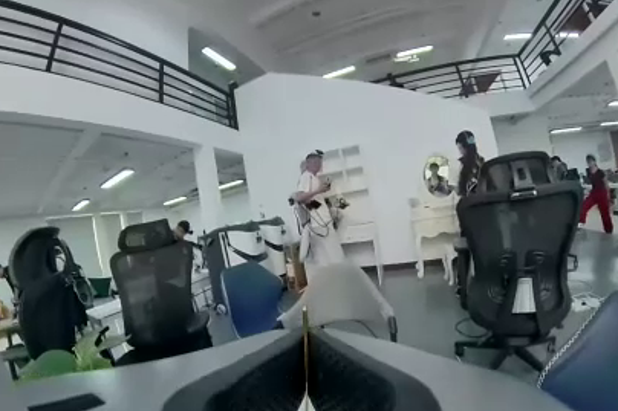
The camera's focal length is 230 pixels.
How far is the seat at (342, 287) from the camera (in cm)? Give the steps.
Physical size ≈ 26.3 cm
Edges: (339, 319), (346, 263)
Apparent size = √((346 - 339)² + (319 - 263)²) = 56 px
Distance from the camera = focal length × physical size / apparent size = 230 × 26.3 / 56 = 108.0 cm
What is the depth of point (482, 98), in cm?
358.5
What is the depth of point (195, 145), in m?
3.104
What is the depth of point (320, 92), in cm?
325.4
